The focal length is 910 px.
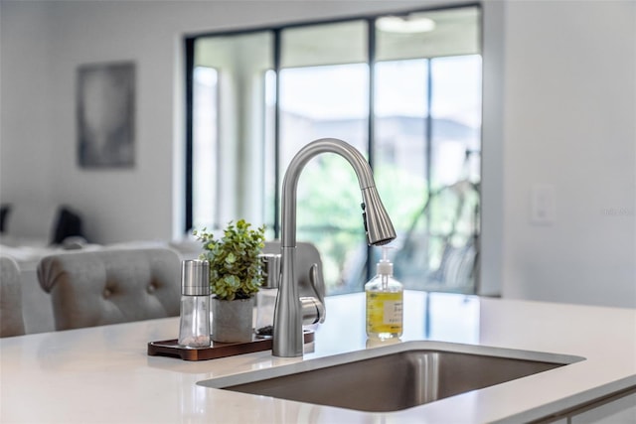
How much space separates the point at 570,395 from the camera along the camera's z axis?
1.16 metres

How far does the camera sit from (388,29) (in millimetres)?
5816

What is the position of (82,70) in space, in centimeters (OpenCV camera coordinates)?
(-183, -111, 710)

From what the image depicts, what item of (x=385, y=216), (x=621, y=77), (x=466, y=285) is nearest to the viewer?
(x=385, y=216)

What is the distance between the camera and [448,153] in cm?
584

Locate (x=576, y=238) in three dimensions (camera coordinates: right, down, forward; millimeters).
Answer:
(897, 93, 3150)

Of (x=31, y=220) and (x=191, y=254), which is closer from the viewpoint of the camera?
(x=191, y=254)

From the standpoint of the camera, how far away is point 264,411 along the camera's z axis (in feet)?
3.47

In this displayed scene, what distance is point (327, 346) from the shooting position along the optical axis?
5.15 ft

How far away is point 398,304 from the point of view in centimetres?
166

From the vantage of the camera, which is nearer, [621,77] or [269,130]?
[621,77]

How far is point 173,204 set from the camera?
6445 mm

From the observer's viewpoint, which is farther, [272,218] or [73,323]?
[272,218]

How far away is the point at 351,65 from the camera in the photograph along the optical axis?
618 centimetres

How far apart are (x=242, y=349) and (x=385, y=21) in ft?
14.9

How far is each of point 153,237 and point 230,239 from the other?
202 inches

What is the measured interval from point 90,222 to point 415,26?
2959 millimetres

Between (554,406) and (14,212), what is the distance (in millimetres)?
6380

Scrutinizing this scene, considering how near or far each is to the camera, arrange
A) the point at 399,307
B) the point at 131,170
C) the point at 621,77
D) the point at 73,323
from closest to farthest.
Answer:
the point at 399,307
the point at 73,323
the point at 621,77
the point at 131,170

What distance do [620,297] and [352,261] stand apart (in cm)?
326

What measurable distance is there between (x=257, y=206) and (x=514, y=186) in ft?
11.5

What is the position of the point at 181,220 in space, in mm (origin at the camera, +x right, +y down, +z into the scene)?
(-973, 64, 6477)

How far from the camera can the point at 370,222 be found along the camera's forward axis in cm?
130
